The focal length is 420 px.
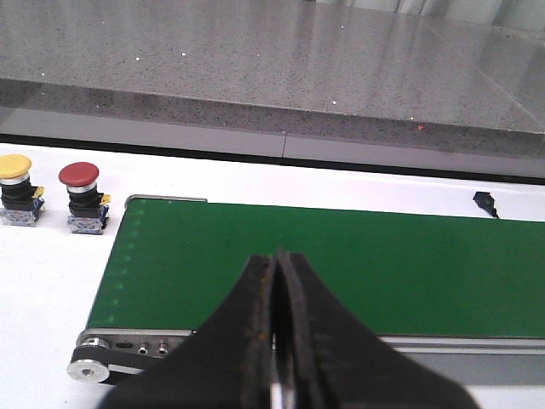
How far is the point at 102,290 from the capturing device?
0.33 m

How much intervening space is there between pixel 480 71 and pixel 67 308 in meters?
0.79

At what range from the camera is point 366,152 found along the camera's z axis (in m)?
0.63

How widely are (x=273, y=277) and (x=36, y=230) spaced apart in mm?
443

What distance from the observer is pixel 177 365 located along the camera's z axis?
0.209ft

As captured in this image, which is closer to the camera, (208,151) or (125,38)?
(208,151)

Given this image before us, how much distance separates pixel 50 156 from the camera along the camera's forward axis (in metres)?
0.58

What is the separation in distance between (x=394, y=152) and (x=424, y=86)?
149 millimetres

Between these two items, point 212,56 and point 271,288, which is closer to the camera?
point 271,288

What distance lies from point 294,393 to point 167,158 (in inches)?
21.87

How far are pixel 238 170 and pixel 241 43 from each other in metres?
0.28

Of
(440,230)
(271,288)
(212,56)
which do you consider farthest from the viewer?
(212,56)

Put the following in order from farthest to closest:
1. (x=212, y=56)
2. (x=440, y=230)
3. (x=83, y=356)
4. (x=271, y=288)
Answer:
(x=212, y=56) → (x=440, y=230) → (x=83, y=356) → (x=271, y=288)

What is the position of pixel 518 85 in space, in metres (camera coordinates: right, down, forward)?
(0.443, -0.181, 0.762)

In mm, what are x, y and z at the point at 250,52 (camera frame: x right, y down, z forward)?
(-39, -232, 729)

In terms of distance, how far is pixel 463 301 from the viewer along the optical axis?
36.7 centimetres

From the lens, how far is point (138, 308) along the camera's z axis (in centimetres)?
32.1

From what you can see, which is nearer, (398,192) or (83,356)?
(83,356)

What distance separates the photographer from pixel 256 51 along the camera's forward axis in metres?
0.74

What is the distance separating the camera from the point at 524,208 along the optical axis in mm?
617

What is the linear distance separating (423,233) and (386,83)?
0.33 meters

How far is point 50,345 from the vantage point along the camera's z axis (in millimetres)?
360

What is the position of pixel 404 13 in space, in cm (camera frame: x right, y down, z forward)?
(35.1, -46.2, 112.9)
